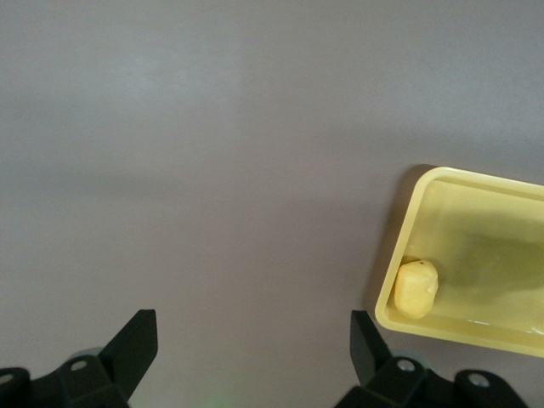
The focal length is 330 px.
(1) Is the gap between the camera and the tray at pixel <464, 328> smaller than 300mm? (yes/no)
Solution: no
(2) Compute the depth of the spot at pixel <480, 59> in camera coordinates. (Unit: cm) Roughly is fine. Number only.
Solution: 42
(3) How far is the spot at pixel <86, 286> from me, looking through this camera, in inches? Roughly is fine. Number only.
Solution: 22
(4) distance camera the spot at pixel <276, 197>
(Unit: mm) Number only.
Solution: 489
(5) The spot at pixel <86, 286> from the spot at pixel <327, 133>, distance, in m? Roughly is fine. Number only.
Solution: 0.47
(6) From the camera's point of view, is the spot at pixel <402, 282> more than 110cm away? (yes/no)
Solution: no
